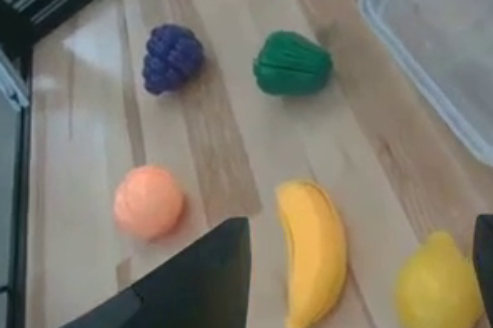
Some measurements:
Q1. The banana at [315, 237] width?
A1. 0.033 m

Q2. Measure longest side of the banana at [315, 237].
A2. 0.084 m

Q3. What's the distance to the banana at [315, 237] from the camera position?
A3. 0.317 m

